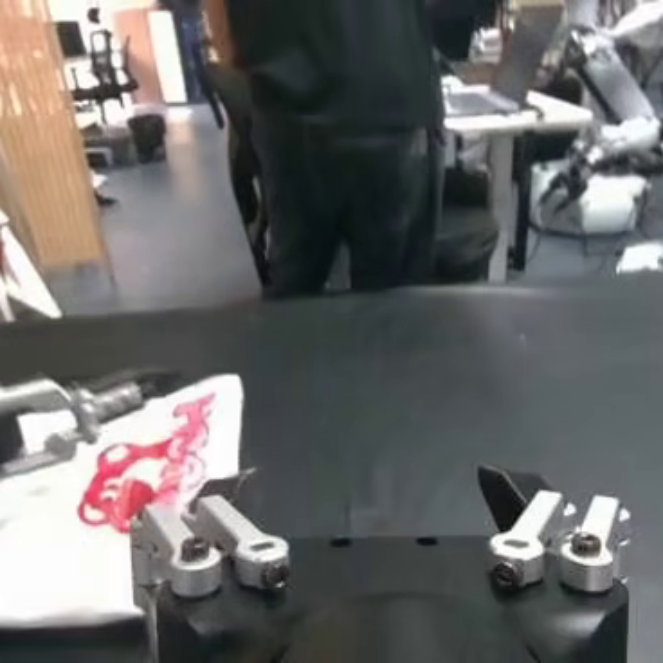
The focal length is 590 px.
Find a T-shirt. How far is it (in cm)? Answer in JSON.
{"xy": [336, 56], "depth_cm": 97.6}
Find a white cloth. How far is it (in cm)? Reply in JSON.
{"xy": [4, 557], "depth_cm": 36.0}
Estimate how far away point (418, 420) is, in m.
0.488
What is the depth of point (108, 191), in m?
4.201
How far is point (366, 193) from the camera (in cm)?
109.6
